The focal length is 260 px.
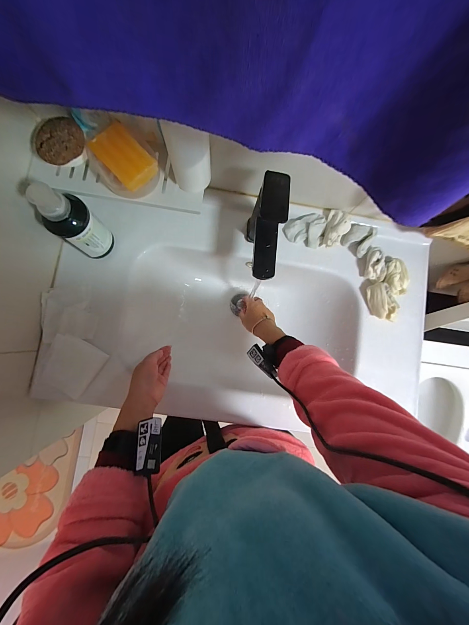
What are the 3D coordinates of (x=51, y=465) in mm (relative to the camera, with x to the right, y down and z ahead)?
(-812, 683, 1152)

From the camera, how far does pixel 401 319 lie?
0.577 metres

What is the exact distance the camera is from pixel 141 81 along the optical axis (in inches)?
7.68

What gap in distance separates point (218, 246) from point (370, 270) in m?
0.335

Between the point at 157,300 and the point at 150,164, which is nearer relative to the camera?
the point at 150,164

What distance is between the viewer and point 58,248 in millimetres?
515

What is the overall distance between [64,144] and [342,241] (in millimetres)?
540

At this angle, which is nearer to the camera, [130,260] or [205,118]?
[205,118]

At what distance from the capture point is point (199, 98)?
19.8 centimetres

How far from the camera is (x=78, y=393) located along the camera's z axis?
1.589 ft

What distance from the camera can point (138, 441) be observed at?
0.362 meters

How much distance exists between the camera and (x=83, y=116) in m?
0.392

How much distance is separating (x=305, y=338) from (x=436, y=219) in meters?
0.363

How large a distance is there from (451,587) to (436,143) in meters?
0.258

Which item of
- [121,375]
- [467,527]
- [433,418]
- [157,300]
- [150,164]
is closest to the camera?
[467,527]

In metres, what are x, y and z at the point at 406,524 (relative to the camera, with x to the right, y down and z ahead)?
(0.113, 0.139, 0.170)

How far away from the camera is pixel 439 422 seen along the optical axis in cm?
106.7

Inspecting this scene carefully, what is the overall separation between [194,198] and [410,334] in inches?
21.31

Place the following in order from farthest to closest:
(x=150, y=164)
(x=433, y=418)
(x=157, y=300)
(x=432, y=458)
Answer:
1. (x=433, y=418)
2. (x=157, y=300)
3. (x=150, y=164)
4. (x=432, y=458)

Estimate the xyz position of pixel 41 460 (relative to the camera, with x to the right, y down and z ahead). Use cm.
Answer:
(-84.3, 64.6, 113.0)

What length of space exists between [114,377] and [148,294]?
183mm

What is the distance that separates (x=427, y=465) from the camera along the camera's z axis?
20.7cm

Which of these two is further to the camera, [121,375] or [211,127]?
[121,375]
